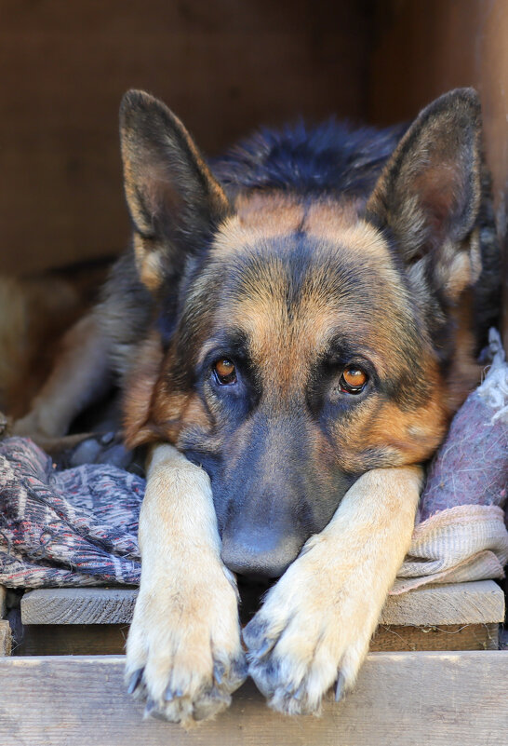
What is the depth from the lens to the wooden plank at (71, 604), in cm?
117.4
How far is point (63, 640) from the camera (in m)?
1.191
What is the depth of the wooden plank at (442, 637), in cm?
118.3
